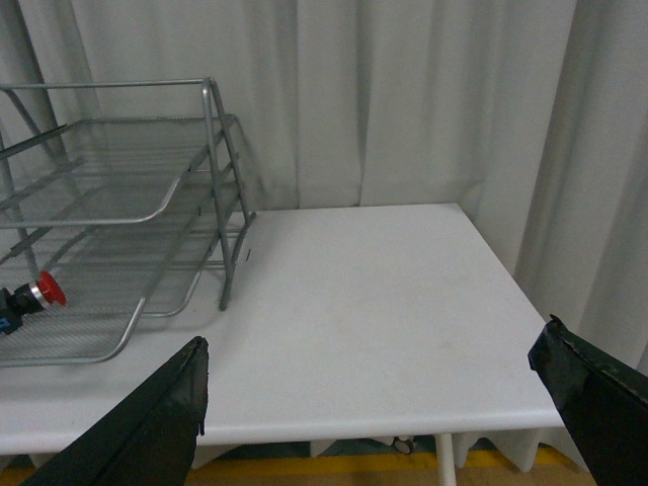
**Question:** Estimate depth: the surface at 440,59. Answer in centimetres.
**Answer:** About 62.3 cm.

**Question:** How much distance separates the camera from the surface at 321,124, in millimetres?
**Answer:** About 663 mm.

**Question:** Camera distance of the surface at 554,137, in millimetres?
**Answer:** About 679 mm.

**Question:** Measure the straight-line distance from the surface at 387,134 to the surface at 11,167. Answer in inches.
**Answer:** About 21.9 in.

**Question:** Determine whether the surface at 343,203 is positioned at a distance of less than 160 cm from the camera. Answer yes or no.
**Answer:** Yes.

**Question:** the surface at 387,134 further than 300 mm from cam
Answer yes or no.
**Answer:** Yes.

